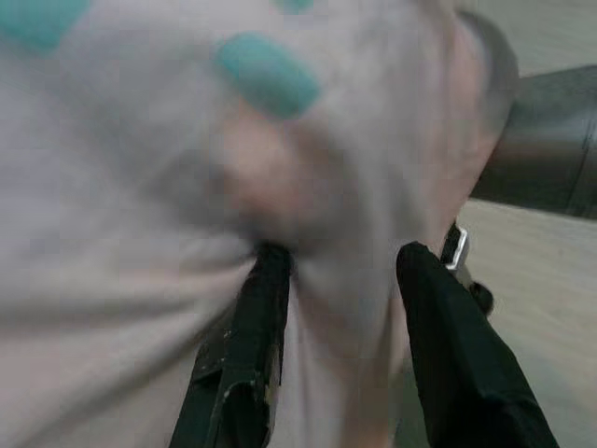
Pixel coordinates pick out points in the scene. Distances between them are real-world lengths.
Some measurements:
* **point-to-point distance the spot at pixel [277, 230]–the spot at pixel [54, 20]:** 5.9 cm
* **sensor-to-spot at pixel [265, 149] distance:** 8.3 cm
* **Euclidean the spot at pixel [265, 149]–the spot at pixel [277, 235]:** 2.2 cm
